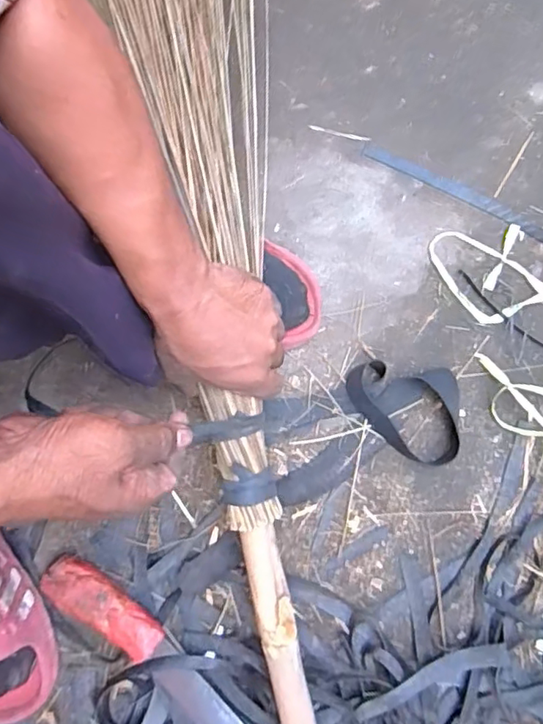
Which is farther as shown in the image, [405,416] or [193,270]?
[405,416]

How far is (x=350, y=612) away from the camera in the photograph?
570 mm

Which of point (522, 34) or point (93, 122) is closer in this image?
point (93, 122)

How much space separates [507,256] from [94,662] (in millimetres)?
557

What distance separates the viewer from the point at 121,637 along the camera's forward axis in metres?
0.563

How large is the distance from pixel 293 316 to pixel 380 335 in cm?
9.5

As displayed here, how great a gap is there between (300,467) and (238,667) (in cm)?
18.1

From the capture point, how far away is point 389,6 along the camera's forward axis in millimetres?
580

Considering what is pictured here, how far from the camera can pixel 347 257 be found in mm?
577

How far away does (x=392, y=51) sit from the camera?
22.61 inches

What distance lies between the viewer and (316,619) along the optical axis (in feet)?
1.891

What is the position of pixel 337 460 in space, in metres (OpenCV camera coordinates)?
(0.068, 0.088, 0.570)

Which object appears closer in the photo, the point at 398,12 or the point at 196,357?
the point at 196,357

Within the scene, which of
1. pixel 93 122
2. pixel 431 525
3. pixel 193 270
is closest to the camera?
pixel 93 122

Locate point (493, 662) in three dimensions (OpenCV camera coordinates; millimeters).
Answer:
(198, 253, 533)

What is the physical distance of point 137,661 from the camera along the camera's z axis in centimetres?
56.2

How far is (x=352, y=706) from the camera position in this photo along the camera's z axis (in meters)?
0.550

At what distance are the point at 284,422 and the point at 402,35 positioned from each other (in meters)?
0.446

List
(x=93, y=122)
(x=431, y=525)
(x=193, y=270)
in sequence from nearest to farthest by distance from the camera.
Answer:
(x=93, y=122) → (x=193, y=270) → (x=431, y=525)

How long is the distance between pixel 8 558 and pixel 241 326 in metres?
0.327

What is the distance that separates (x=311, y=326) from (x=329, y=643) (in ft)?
0.963

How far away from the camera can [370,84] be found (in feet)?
1.888

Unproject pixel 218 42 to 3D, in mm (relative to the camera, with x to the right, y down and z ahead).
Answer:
(-45, -287, 464)
